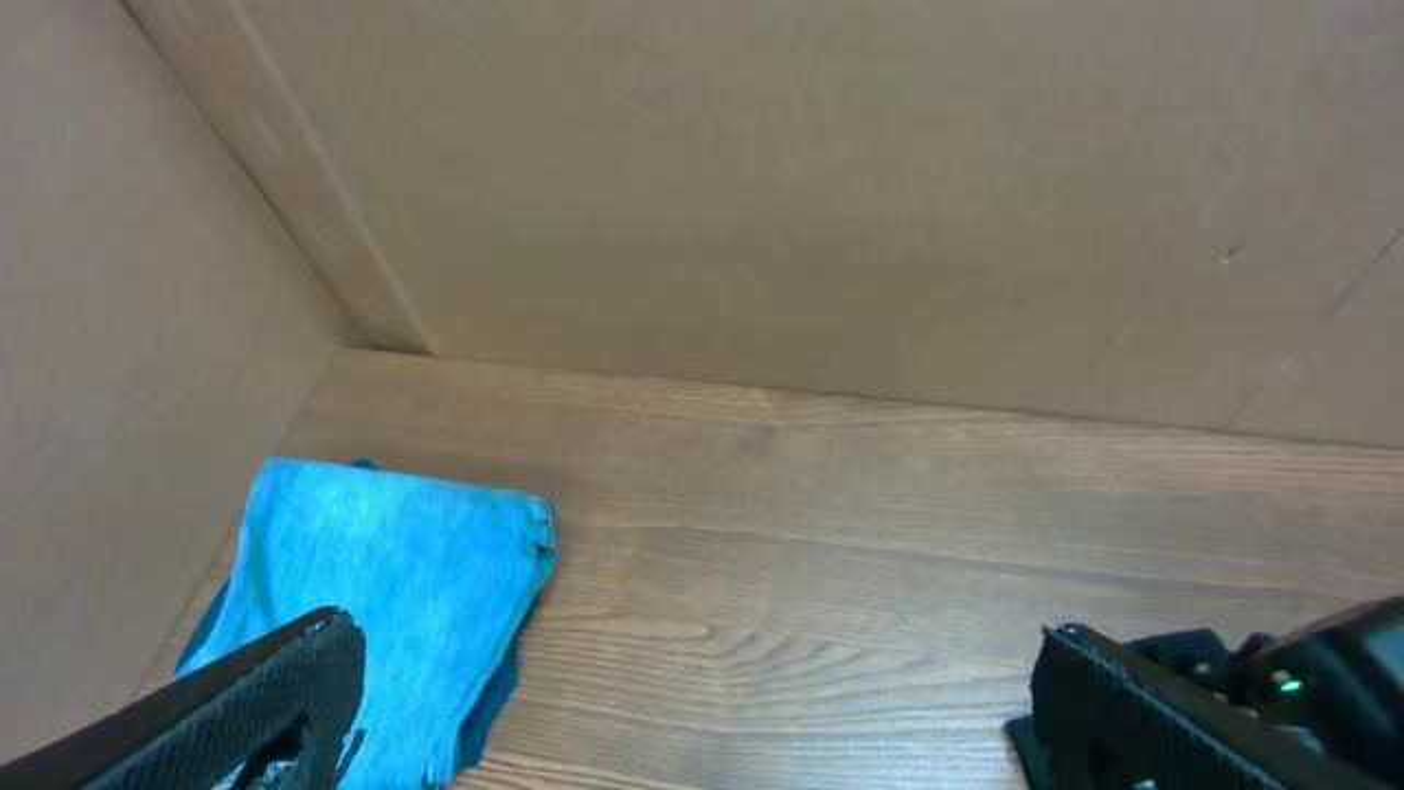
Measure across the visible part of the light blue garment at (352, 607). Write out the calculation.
Real size ≈ 21.6 cm
Edges: (237, 561), (496, 664)
Apparent size = √((496 - 237)² + (664 - 561)²) = 279 px
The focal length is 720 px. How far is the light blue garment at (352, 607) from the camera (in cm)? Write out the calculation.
Depth = focal length × real size / apparent size = 720 × 21.6 / 279 = 55.7 cm
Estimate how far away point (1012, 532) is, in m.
0.641
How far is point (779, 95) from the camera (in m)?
0.478
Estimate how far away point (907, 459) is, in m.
0.690
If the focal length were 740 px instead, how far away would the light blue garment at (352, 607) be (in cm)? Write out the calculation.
Depth = focal length × real size / apparent size = 740 × 21.6 / 279 = 57.3 cm
